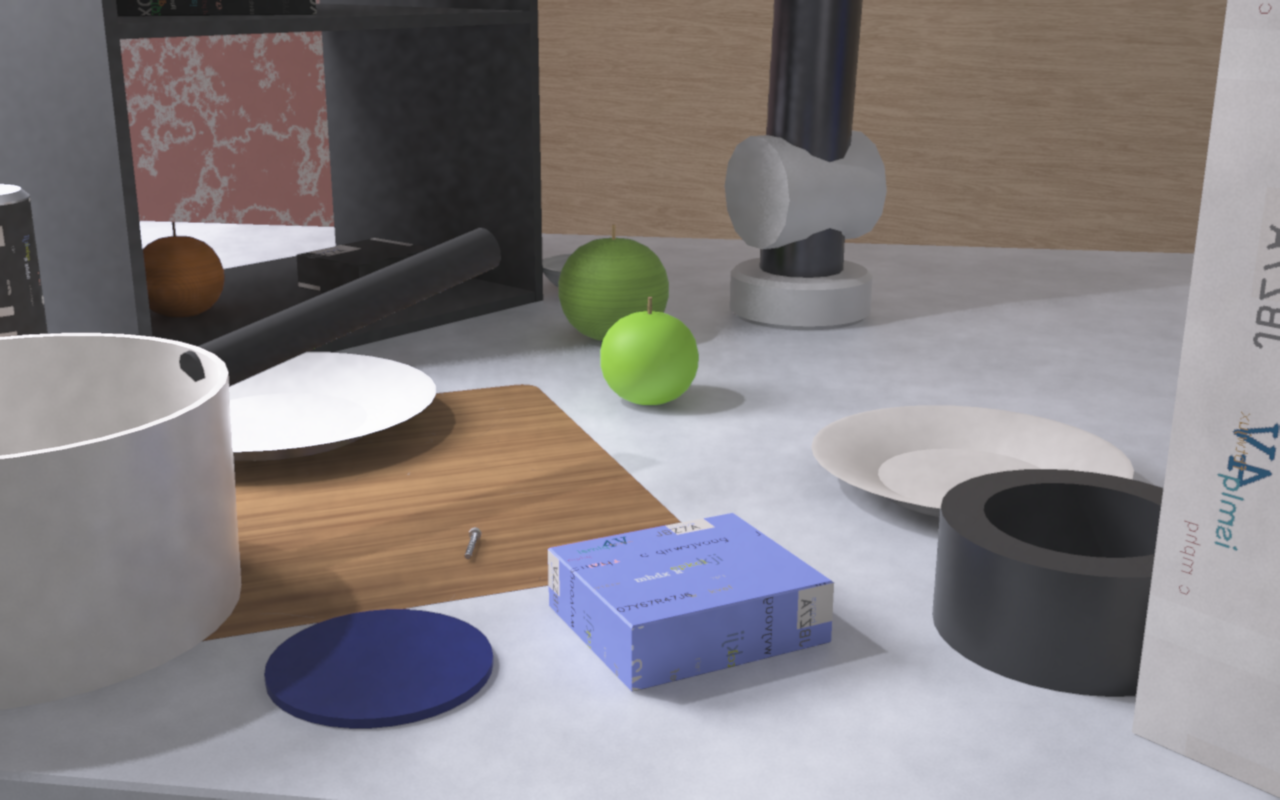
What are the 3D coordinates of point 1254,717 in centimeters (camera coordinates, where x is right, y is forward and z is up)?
(19.8, 43.9, -10.2)

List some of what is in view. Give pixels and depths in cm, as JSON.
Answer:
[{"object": "plate", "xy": [952, 450], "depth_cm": 74.0}, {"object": "bolt", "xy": [473, 539], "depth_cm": 62.2}]

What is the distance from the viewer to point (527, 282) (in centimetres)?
107.6

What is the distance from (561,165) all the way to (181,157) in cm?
104.3

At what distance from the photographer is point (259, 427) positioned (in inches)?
30.33

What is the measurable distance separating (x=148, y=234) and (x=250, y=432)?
0.655m

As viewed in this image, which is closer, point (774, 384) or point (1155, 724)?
point (1155, 724)

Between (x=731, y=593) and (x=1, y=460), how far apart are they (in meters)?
0.263

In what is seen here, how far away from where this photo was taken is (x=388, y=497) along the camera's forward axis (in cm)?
68.1

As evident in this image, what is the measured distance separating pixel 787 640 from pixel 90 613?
258 millimetres

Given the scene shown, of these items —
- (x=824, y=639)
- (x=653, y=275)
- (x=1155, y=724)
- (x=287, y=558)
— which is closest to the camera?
(x=1155, y=724)

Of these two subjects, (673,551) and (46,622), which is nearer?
(46,622)

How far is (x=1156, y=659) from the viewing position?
0.462 m

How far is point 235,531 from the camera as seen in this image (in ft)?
1.858

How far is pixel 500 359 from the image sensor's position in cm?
92.0

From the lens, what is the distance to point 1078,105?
9.983 feet

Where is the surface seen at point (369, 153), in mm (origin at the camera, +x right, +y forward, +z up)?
(-232, 1169, 212)

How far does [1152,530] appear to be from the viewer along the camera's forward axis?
55.5 cm
